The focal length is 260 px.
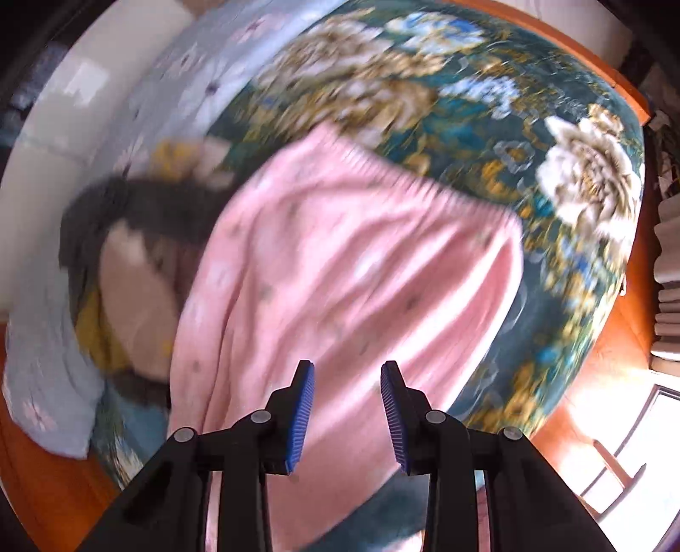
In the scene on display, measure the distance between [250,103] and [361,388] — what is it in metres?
0.534

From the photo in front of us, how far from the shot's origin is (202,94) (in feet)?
1.204

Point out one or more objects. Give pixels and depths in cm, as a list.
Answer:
- elastic waistband (383, 170): 31.1 cm

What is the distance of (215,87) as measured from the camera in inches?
14.28

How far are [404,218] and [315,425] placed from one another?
0.896ft

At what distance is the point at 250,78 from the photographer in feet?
1.241

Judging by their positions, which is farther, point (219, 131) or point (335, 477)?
point (219, 131)

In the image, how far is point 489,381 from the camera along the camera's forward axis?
10.79 inches

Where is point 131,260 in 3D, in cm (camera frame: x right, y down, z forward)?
(-30.3, -4.6, 27.5)

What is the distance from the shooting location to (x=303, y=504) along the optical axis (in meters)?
0.303

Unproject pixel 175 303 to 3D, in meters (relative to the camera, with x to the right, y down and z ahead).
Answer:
(-0.242, 0.015, 0.315)

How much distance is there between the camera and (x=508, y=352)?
27.0 cm

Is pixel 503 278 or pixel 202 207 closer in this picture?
pixel 503 278

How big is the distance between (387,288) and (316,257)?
0.091 m

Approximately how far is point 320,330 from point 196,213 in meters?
0.259

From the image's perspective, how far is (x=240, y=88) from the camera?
14.88 inches

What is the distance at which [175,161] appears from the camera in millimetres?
354

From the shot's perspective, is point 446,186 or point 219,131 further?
point 219,131
